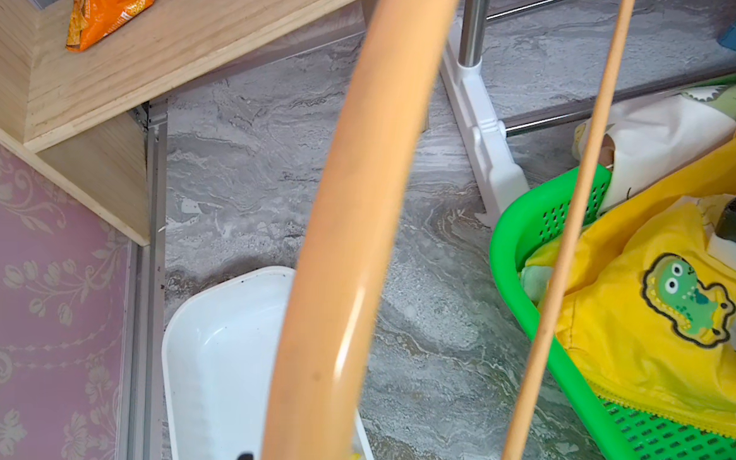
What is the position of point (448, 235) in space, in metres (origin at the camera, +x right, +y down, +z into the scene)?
(0.079, 0.005, 0.483)

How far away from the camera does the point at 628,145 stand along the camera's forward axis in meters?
0.388

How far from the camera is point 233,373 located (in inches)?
16.99

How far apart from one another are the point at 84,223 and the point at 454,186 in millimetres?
448

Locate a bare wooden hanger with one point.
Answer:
(369, 184)

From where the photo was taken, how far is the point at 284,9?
13.85 inches

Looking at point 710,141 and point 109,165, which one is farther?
point 109,165

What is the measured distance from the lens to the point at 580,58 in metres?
0.566

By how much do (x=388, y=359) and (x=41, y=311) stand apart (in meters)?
0.356

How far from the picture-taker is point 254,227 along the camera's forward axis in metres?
0.507

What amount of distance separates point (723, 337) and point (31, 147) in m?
0.561

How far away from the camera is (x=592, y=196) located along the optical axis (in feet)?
1.315

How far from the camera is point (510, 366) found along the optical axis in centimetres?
42.3

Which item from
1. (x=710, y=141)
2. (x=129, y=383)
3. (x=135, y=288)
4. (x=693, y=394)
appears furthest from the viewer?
(x=135, y=288)

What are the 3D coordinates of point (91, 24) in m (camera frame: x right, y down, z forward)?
(-0.259, -0.182, 0.356)

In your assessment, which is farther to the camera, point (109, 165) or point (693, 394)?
point (109, 165)

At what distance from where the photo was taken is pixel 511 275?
0.360 m

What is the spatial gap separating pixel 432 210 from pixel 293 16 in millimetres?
245
